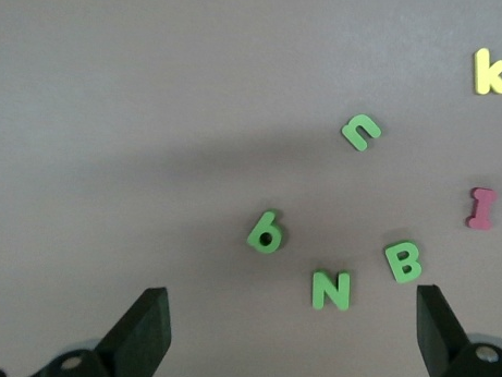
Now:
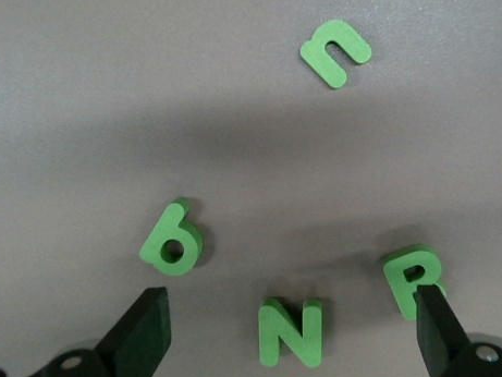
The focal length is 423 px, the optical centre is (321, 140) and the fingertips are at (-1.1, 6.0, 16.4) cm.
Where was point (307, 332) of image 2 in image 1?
[341, 289]
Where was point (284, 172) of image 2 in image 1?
[330, 196]
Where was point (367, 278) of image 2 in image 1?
[376, 258]
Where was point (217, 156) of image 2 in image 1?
[292, 186]
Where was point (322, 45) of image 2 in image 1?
[354, 127]
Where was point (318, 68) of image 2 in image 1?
[351, 139]
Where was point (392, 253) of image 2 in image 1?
[391, 243]
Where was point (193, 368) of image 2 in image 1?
[272, 310]
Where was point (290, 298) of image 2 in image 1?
[331, 269]
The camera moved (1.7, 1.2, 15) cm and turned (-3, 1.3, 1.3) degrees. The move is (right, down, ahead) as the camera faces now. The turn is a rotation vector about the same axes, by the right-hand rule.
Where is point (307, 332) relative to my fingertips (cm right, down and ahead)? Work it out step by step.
In image 1: (341, 289)
Lens distortion: small
Corrected for the turn = (341, 289) rotated by (3, -1.3, -1.3) degrees = (334, 264)
Disparity in y = 264 - 332 = -68 px
Pixels from centre = 264 - 140 = 124 px
Depth = (focal length × move down - pixels from centre × move ahead) / disparity = (423 × 1.2 - 124 × 15) / (-68) = (507.6 - 1860) / (-68) = -1352.4 / (-68) = 19.9 cm
Right of the camera = (x - centre x) × depth / focal length = (307 - 321) × 19.9 / 423 = -0.7 cm
Down from the camera = (y - centre y) × depth / focal length = (332 - 140) × 19.9 / 423 = 9.0 cm
From the fingertips = (right, down, depth) - fingertips = (-0.7, 9.0, 19.9) - (-1.1, 6.0, 16.4) = (0.4, 3.0, 3.5) cm
Between the fingers? no
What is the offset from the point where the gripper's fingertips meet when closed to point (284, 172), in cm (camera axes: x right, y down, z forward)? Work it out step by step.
In image 1: (330, 196)
Lens distortion: small
Corrected for the turn = (330, 196) rotated by (3, -1.3, -1.3) degrees = (321, 173)
Disparity in x = 321 - 284 = 37 px
Pixels from centre = 321 - 321 = 0 px
Depth = (focal length × move right - pixels from centre × move ahead) / disparity = (423 × 1.7 - 0 × 15) / 37 = (719.1 - 0) / 37 = 719.1 / 37 = 19.4 cm
Right of the camera = (x - centre x) × depth / focal length = (284 - 321) × 19.4 / 423 = -1.7 cm
Down from the camera = (y - centre y) × depth / focal length = (172 - 140) × 19.4 / 423 = 1.5 cm
From the fingertips = (right, down, depth) - fingertips = (-1.7, 1.5, 19.4) - (-1.1, 6.0, 16.4) = (-0.6, -4.5, 3.0) cm
Between the fingers? no
